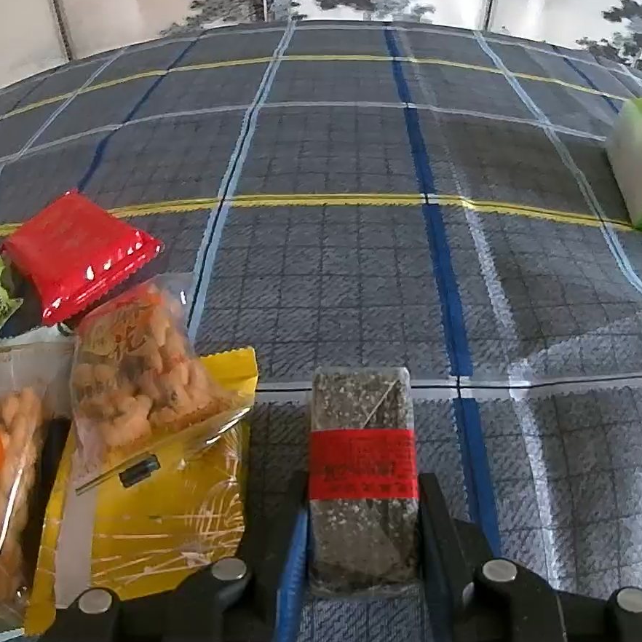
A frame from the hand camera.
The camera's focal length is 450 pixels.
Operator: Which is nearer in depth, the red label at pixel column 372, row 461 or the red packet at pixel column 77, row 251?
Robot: the red label
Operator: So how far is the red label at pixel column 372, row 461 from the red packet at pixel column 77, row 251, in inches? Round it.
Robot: roughly 6 inches
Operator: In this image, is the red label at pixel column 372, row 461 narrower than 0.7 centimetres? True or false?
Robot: false
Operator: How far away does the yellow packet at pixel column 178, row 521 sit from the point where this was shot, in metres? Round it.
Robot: roughly 0.11 metres
